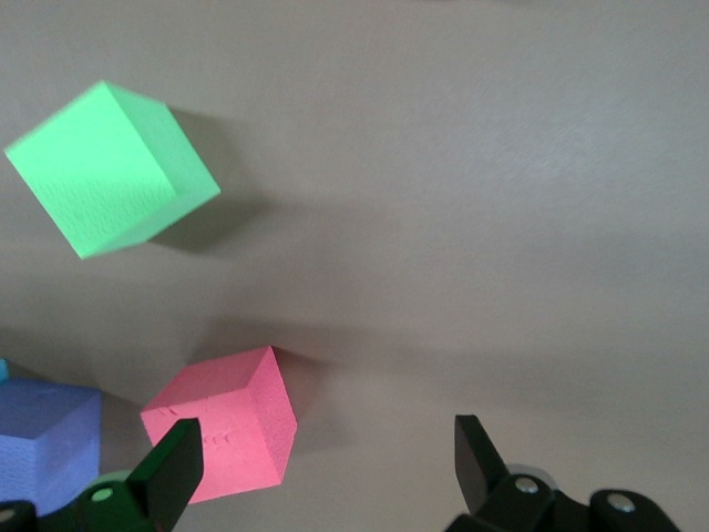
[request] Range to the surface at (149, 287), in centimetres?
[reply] 27.4
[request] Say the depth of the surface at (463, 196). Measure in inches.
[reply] 10.2
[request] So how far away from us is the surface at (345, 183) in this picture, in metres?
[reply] 0.259
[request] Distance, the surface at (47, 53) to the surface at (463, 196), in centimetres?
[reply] 25.9
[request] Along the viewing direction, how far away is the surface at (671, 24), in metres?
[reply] 0.237
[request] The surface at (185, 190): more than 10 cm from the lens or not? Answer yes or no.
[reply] yes
